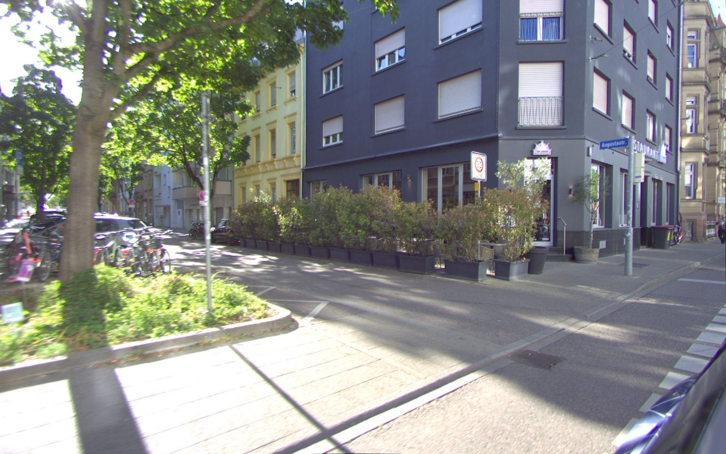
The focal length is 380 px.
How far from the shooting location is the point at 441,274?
9.57m

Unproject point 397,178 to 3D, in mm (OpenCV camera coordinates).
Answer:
(2075, -2240, 19627)

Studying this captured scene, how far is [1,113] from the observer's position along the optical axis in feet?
73.2

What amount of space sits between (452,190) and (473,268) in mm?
11564

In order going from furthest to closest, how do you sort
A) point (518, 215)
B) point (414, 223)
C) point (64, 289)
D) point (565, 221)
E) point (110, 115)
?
1. point (565, 221)
2. point (414, 223)
3. point (518, 215)
4. point (110, 115)
5. point (64, 289)

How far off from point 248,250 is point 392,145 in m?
7.82

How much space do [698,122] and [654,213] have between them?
834cm

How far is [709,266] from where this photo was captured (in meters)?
12.0

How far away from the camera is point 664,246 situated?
17.7 m

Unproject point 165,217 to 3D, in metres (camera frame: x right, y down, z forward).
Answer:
(-23.19, -0.57, 45.18)

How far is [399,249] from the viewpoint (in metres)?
11.5

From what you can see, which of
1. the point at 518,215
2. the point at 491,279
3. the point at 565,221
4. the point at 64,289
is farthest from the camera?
the point at 565,221

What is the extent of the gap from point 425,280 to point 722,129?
34096mm

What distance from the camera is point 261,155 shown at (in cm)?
2597

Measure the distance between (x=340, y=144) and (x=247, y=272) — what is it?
34.1ft

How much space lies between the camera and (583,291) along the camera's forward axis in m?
7.71

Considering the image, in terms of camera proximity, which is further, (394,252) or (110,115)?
(394,252)

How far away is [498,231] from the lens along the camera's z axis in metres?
8.92

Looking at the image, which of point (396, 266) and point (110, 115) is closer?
point (110, 115)

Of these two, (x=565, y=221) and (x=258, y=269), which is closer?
(x=258, y=269)

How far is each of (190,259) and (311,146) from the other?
992cm

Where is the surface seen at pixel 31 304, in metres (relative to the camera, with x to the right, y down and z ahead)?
(-4.82, 1.16, 5.54)

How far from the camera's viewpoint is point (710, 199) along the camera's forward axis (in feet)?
78.4
